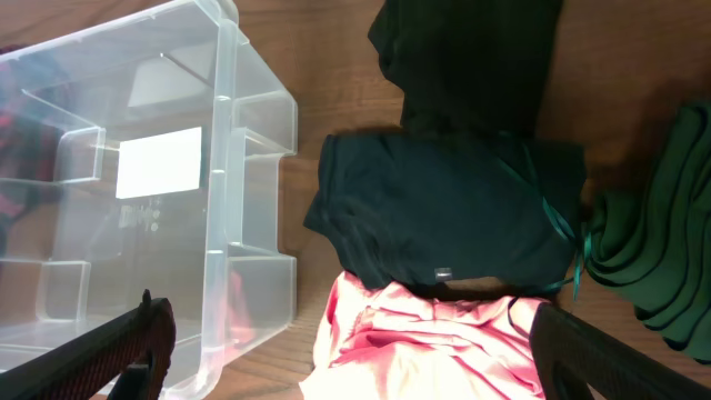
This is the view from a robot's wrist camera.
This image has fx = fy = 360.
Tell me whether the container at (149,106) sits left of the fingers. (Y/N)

Y.

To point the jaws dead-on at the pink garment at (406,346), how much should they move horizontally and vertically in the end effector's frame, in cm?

Right 3.8 cm; down 13.5 cm.

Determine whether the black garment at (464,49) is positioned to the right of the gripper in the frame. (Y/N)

Y.

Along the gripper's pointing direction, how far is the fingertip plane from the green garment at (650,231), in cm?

11.6 cm.

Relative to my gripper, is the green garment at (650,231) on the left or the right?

Right.

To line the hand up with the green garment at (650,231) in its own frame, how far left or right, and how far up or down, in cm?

Right 17.8 cm; down 3.6 cm.

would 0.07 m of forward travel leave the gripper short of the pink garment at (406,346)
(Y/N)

Y.

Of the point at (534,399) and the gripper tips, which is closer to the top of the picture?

The gripper tips.

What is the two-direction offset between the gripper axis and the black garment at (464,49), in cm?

Right 8.1 cm; up 6.1 cm.

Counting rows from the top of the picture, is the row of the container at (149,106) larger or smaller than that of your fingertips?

Smaller.

